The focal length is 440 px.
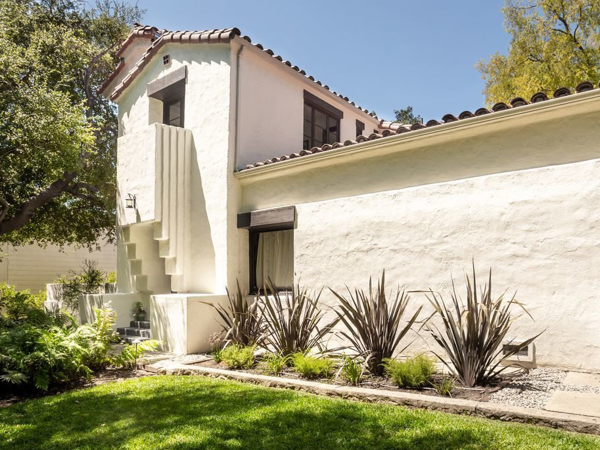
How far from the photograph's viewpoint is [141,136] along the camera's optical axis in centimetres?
943

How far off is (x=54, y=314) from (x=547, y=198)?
7.94m

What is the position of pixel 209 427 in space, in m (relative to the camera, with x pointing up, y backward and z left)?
(-1.85, -4.18, 0.82)

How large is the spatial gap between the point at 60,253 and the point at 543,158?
780 inches

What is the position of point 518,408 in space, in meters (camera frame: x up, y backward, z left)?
(-1.71, -4.00, -2.03)

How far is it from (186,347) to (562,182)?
657 cm

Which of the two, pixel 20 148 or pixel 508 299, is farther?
pixel 20 148

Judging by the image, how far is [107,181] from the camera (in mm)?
12823

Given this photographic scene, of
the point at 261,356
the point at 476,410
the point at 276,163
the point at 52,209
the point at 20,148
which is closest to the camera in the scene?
the point at 476,410

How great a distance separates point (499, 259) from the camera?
5.83 meters

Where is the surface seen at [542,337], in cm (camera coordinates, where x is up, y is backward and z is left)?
(-144, -543, -309)

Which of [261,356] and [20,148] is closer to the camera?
[261,356]

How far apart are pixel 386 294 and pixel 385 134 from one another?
2.58 meters

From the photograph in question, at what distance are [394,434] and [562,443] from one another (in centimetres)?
132

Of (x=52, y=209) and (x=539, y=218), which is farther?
(x=52, y=209)

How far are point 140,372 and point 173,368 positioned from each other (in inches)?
22.4

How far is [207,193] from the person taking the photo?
372 inches

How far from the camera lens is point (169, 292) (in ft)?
35.4

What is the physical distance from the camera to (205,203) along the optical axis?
9486 mm

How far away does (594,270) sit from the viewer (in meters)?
5.06

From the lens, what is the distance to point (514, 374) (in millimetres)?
5198

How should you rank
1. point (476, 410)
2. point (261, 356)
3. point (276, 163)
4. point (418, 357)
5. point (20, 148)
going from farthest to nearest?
1. point (20, 148)
2. point (276, 163)
3. point (261, 356)
4. point (418, 357)
5. point (476, 410)

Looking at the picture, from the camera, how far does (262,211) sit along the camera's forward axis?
878 cm
